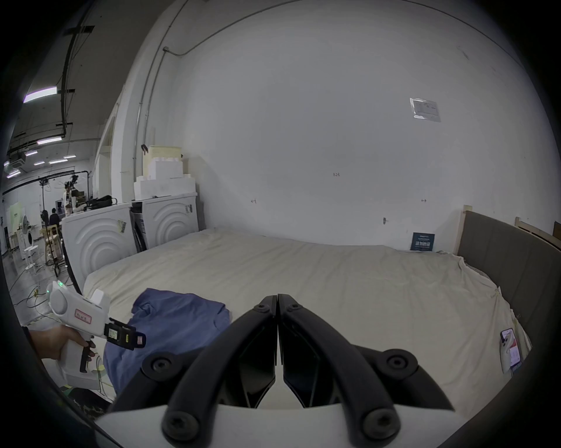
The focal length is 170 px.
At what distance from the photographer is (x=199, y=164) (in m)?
1.52

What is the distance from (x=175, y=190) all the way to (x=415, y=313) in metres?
1.75

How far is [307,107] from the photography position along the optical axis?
3.241 ft

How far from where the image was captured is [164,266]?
716 millimetres

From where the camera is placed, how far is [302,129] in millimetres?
1046

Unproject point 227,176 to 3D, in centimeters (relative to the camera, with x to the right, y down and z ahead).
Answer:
(-48.1, -42.7, 140.0)

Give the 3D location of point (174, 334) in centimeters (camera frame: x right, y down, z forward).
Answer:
(-30.0, 31.2, 33.6)

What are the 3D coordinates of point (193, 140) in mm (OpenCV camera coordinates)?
(-960, -922, 1507)

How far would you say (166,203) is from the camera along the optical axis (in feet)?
3.78

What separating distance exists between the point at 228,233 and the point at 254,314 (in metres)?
1.28

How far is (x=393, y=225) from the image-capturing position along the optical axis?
93.4 cm

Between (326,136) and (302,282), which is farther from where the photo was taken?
(326,136)

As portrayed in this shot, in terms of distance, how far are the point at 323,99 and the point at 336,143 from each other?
357 mm

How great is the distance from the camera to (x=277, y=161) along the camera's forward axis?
1.18 meters

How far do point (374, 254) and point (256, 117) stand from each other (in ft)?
4.31

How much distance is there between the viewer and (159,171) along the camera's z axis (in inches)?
43.24

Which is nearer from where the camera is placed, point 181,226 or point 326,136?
point 326,136

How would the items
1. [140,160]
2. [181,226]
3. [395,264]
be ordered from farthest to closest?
1. [140,160]
2. [181,226]
3. [395,264]

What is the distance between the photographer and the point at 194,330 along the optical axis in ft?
1.20

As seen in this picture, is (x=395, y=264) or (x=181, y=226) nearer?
(x=395, y=264)

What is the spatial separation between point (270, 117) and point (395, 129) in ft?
2.99

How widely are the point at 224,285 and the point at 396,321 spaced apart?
2.041 feet

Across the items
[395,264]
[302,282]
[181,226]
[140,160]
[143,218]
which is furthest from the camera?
[140,160]
